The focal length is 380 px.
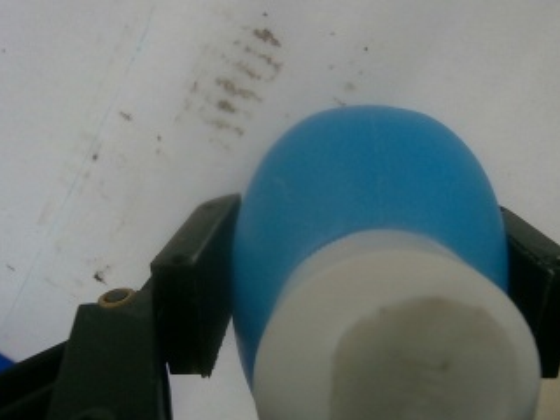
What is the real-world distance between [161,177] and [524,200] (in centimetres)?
21.7

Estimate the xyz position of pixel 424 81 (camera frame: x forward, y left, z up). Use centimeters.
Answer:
(20.9, -8.2, 7.3)

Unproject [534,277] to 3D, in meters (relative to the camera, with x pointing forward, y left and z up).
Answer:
(0.075, -0.053, -0.014)

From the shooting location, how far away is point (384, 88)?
0.697 feet

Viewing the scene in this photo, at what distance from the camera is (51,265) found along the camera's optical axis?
0.253 m

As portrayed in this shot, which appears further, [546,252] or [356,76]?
[356,76]

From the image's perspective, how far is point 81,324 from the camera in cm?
6.9

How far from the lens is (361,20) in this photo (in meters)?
0.208

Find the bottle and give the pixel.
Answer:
[370,202]

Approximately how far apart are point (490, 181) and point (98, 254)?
244 millimetres

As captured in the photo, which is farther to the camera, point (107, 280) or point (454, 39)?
point (107, 280)

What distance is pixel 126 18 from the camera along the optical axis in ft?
0.731

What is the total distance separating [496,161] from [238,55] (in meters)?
0.161

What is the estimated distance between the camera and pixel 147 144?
0.765 feet

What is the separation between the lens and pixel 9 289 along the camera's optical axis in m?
0.259

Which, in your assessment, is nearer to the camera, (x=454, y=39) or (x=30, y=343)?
(x=454, y=39)

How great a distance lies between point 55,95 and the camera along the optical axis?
235mm

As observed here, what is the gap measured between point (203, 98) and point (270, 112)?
0.130 feet
